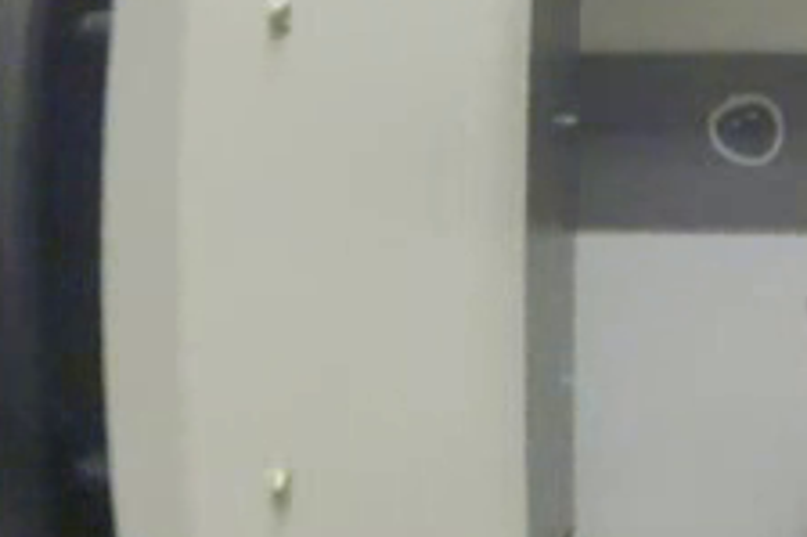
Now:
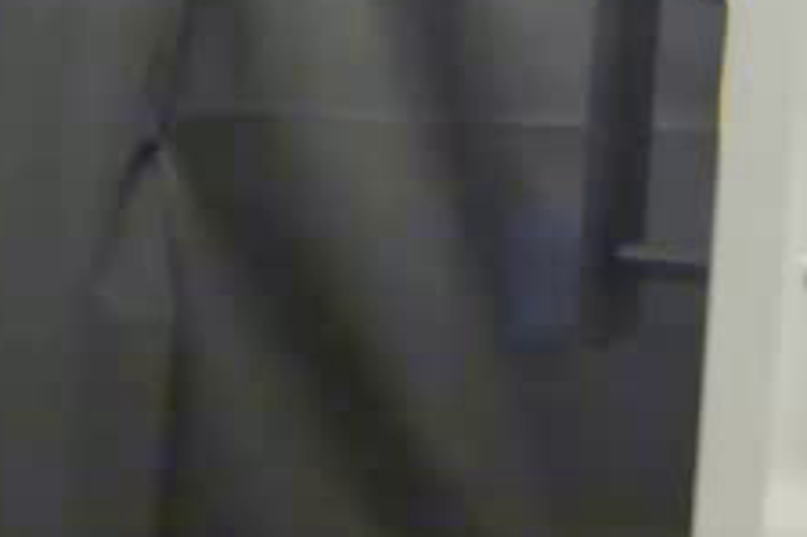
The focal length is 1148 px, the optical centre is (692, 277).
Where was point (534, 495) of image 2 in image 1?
out of view
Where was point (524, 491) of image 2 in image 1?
out of view
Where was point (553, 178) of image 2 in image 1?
hidden
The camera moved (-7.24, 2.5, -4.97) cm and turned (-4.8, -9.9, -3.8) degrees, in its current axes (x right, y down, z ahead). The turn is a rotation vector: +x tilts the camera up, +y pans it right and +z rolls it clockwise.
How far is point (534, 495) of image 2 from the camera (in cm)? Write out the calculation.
In image 1: out of view, so can't triangulate
Depth: about 111.6 cm
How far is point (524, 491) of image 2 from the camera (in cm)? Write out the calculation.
In image 1: out of view, so can't triangulate
Depth: about 111.8 cm
